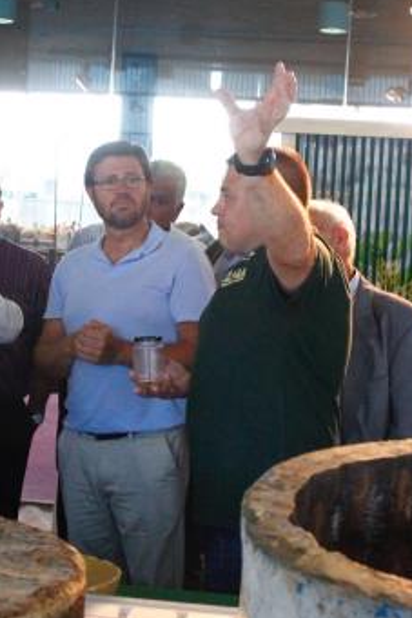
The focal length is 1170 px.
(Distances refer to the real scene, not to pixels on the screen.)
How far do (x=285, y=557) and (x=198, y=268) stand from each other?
2.74 meters

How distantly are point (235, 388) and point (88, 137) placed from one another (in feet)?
17.3

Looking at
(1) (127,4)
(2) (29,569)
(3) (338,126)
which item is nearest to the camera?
(2) (29,569)

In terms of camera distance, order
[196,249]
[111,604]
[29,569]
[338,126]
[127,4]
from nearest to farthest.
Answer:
[29,569] → [111,604] → [196,249] → [338,126] → [127,4]

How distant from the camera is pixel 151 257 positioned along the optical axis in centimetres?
371

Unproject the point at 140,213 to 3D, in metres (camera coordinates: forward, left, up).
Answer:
(3.70, 0.21, 0.30)

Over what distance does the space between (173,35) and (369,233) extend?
3008 millimetres

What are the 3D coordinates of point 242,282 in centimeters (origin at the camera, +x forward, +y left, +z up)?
(286, -9, 6)

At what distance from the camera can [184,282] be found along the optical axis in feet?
12.0

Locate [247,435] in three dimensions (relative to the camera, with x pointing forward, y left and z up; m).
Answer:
(2.84, -0.10, -0.30)

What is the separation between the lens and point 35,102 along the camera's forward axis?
25.6 feet

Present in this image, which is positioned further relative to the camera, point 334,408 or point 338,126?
point 338,126

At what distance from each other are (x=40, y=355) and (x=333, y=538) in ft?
8.29

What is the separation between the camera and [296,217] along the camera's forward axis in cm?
253

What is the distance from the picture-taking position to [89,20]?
7.83m

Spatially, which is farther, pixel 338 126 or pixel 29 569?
pixel 338 126

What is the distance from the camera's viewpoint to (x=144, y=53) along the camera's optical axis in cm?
776

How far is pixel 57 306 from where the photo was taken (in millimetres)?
3809

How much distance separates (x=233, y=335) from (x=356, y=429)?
806 millimetres

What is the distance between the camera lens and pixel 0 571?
1.20m

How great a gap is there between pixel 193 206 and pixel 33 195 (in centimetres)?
111

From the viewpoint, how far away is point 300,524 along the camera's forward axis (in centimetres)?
118

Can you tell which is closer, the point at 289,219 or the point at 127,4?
the point at 289,219
